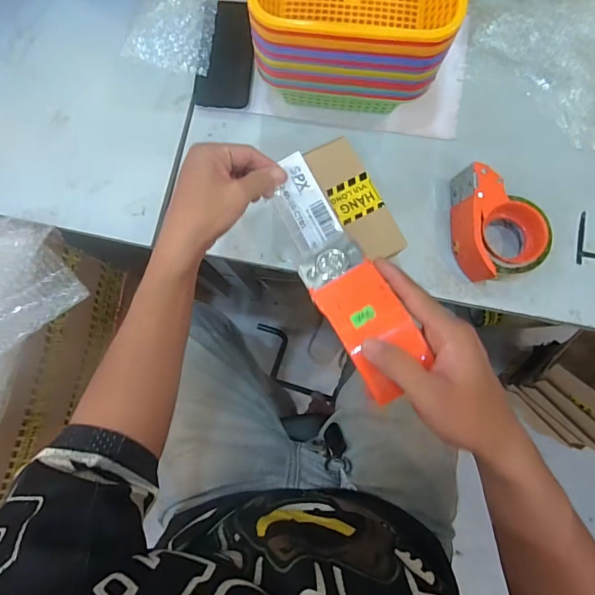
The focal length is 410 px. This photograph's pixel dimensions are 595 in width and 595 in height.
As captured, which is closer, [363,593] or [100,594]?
[100,594]

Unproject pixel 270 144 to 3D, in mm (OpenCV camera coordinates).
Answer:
(-39, -222, 583)

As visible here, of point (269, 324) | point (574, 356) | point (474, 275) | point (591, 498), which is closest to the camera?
point (474, 275)

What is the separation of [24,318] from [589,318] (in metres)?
0.746

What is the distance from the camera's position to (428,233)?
56.9 cm

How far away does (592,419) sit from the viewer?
2.916 ft

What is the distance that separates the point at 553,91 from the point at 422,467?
553 mm

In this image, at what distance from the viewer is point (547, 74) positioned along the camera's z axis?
579 millimetres

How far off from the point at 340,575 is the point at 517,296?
16.49 inches

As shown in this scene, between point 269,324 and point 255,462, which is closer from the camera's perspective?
point 255,462

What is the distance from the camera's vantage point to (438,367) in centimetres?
30.3

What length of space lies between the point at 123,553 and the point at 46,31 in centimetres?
73.1

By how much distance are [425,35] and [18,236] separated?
0.543 m

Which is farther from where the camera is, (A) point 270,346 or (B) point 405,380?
(A) point 270,346

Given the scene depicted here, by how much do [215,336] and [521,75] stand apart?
2.036 feet

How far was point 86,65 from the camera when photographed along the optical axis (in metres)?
0.610

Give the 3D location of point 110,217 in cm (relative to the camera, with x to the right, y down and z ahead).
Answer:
(-26.5, -11.5, 57.2)

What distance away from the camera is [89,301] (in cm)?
69.9

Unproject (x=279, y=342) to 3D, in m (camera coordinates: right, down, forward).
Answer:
(-0.055, 0.131, 1.228)

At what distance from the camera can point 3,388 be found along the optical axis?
538 mm

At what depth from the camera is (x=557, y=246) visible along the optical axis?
0.572 meters

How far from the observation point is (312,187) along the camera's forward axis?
461 millimetres

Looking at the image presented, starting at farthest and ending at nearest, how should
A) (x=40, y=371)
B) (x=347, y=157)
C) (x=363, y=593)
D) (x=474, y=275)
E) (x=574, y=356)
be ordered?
(x=574, y=356), (x=40, y=371), (x=474, y=275), (x=347, y=157), (x=363, y=593)
